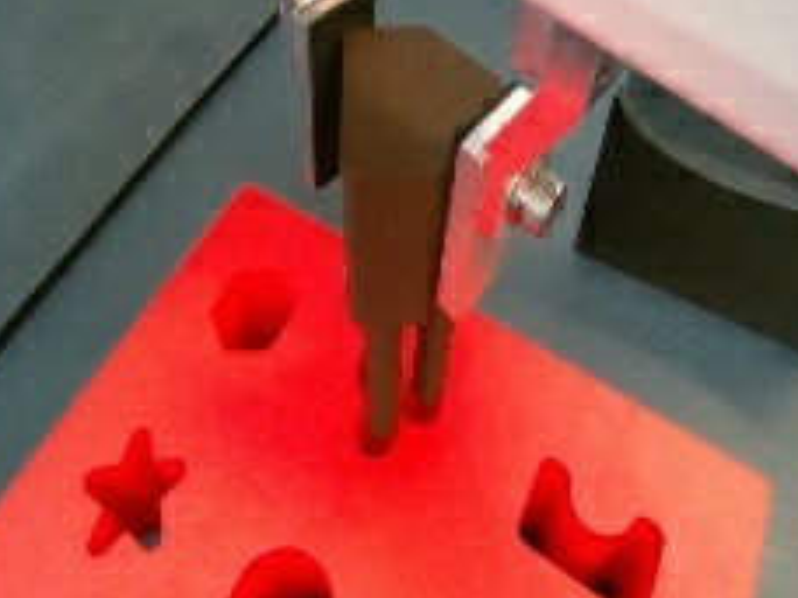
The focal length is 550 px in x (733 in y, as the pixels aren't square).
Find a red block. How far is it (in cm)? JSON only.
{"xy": [551, 568], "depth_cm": 17.2}
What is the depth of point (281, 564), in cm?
19.0
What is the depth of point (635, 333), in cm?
26.6
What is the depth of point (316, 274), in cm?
23.3
